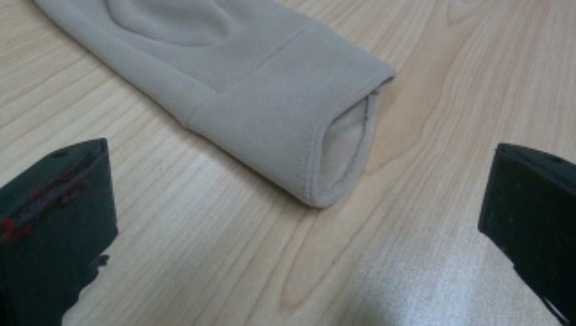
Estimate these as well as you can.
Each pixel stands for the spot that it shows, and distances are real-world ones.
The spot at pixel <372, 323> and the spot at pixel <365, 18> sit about 16 centimeters from each other.
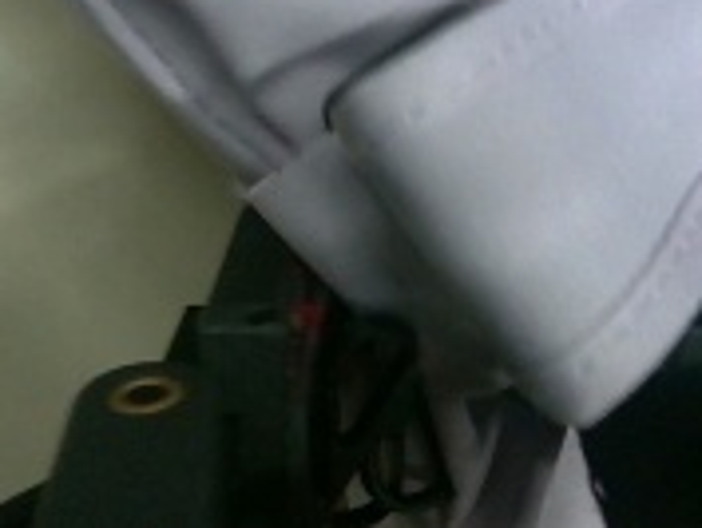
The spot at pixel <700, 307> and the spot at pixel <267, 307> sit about 4 centimeters from each other.
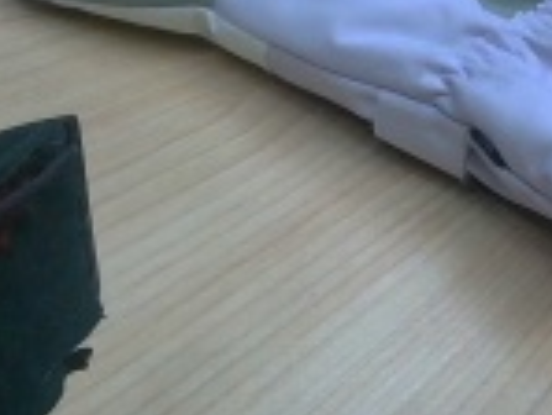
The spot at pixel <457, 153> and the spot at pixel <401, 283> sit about 3 centimeters from each other.
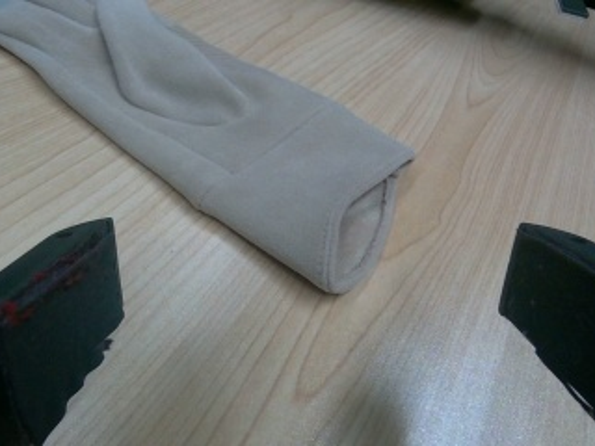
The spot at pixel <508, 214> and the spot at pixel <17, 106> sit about 22 centimeters from each other.
